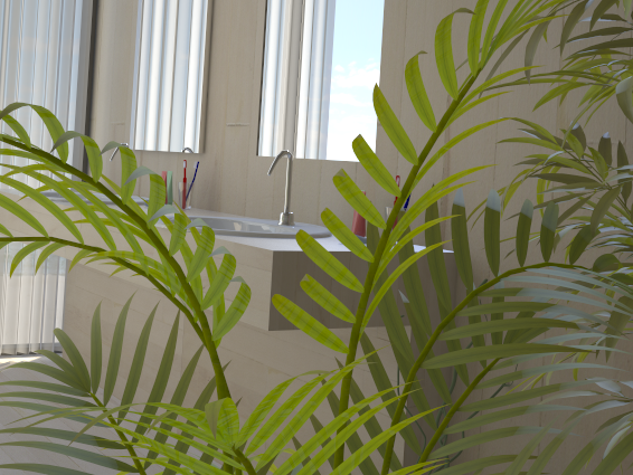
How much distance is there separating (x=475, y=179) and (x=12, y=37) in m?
2.64

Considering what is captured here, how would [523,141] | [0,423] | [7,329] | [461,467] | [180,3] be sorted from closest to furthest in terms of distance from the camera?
1. [461,467]
2. [523,141]
3. [0,423]
4. [180,3]
5. [7,329]

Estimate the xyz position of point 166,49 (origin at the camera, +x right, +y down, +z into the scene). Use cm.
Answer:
(-60, -74, 385)

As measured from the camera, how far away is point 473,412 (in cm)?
230

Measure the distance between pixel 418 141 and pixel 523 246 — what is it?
1.60 meters

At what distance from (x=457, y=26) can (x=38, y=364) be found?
5.48ft

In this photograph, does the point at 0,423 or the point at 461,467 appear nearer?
the point at 461,467

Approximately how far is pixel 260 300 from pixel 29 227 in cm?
170

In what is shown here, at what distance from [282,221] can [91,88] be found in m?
2.08

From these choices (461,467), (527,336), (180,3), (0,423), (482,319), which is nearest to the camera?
(461,467)

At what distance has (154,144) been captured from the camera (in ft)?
12.9

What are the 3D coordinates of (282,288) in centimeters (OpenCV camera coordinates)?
(-8, 11, 220)

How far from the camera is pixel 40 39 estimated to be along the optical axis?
4.33m

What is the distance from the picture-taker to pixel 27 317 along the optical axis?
4.42 meters

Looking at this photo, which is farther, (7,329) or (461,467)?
(7,329)

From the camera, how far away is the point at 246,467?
696 millimetres

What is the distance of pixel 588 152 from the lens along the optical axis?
2138mm

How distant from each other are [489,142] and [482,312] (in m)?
1.50

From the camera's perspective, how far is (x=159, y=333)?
11.8ft

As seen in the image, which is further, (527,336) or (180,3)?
(180,3)

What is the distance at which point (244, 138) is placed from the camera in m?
3.36

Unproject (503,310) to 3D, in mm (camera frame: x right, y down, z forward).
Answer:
(169, 65, 926)

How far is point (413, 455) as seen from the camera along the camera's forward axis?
2452 millimetres
